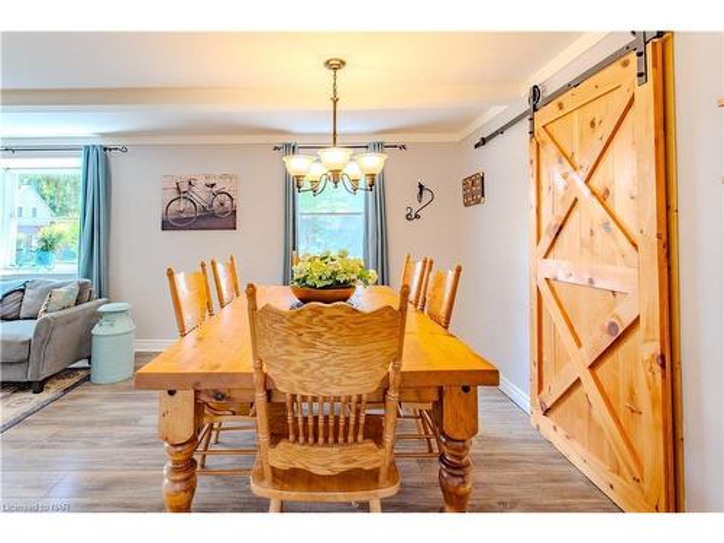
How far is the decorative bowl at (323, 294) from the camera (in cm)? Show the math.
Endpoints: (291, 291), (354, 292)
Physical span ≈ 32.5 cm
Apparent span = √((354 − 291)² + (292 − 291)²) = 63 px
Focal length ≈ 390 px
Distance from the camera = focal length × physical span ÷ apparent span = 390 × 32.5 ÷ 63 = 201.2 cm
